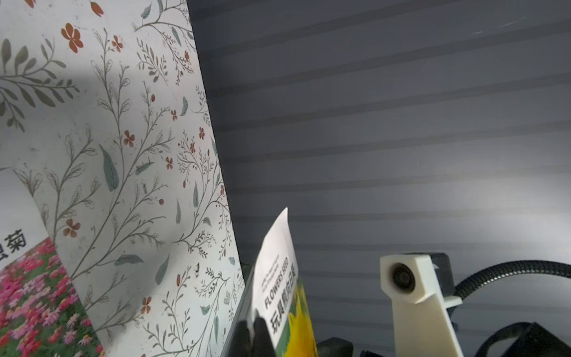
The nearer to the camera, of the spot at pixel x=420, y=278 and the spot at pixel x=134, y=23, is the spot at pixel x=420, y=278.
The photo places the spot at pixel x=404, y=170 at a depth of 459 mm.
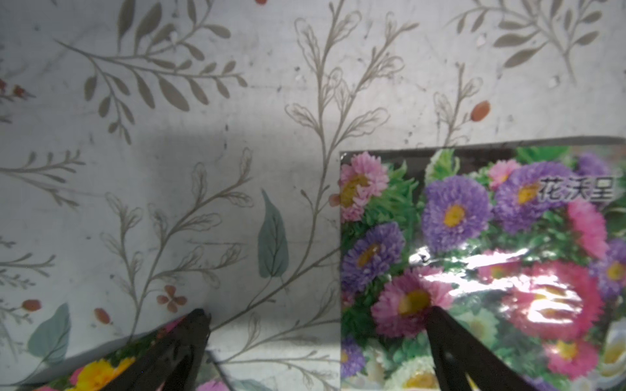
The photo places the spot at pixel x=316, y=75 at a depth of 81 mm.
